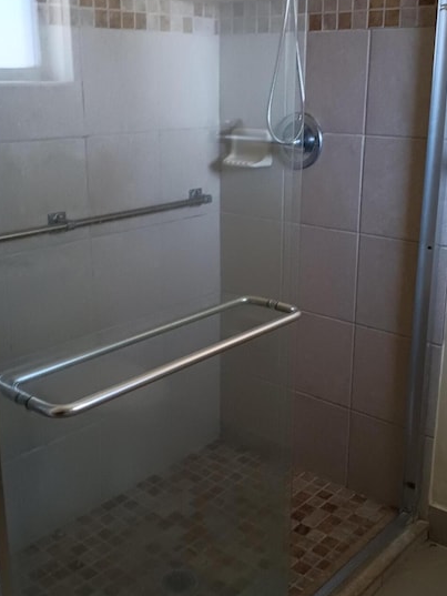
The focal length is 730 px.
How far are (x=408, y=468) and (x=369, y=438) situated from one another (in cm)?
14

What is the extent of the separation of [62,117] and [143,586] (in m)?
0.94

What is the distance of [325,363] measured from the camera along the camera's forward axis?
7.14ft

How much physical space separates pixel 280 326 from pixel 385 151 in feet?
2.14

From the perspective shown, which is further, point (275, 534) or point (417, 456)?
point (417, 456)

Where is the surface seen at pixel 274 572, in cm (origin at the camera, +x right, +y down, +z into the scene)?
(11, 61, 166)

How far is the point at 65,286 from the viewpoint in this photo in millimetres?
1394

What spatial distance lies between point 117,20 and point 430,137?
2.67ft

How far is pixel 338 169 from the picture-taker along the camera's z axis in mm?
1999

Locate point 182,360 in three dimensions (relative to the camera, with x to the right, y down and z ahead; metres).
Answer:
(-0.07, 0.11, 1.31)

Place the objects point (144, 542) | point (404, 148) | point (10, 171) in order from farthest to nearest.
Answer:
point (404, 148) > point (144, 542) > point (10, 171)

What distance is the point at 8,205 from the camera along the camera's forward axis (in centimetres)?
127

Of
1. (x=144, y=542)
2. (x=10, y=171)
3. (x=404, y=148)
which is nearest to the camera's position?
(x=10, y=171)

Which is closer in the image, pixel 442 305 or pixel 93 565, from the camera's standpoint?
pixel 93 565

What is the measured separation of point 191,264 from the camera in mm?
1631

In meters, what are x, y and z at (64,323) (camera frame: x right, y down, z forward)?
(-0.29, 0.05, 1.37)

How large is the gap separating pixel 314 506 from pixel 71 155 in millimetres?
1259

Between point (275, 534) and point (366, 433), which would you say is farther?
point (366, 433)

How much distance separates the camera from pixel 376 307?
203 cm

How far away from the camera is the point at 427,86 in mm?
1783

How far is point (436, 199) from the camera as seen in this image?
1842mm

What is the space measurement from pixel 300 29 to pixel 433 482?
1.25 metres

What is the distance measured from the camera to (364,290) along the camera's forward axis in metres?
2.04
